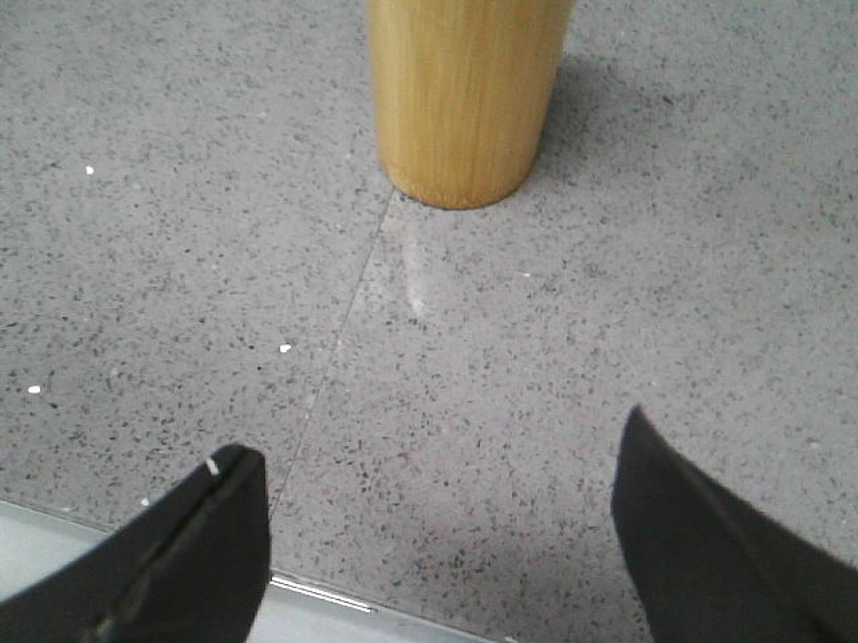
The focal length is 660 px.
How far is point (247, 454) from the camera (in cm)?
10.7
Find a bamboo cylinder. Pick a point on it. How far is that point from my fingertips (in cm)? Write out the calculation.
Where the fingertips would meet: at (441, 487), depth ≈ 11.7 cm
Bamboo cylinder: at (463, 67), depth ≈ 24.2 cm
Forward = object depth − fingertip depth = 24.2 − 11.7 = 12.5 cm
Right of the fingertips ≈ 1.1 cm
Down from the fingertips ≈ -11.9 cm
Distance = √(forward² + right² + down²) = √(12.5² + 1.1² + (-11.9)²) = 17.3 cm
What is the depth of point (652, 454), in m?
0.102
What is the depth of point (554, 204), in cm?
32.1
